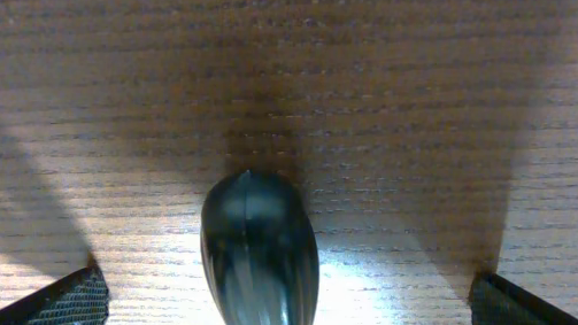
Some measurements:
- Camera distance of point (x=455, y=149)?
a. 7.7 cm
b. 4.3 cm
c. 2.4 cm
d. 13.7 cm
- a.
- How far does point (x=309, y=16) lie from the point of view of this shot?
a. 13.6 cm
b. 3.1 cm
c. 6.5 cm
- c.
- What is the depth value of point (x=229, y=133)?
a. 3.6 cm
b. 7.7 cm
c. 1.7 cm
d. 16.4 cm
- b.
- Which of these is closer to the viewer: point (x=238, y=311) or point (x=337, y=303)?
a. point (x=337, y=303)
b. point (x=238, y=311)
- b.
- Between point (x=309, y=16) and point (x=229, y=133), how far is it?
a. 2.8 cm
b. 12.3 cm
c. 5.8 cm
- a.
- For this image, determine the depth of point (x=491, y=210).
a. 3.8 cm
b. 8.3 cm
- b.
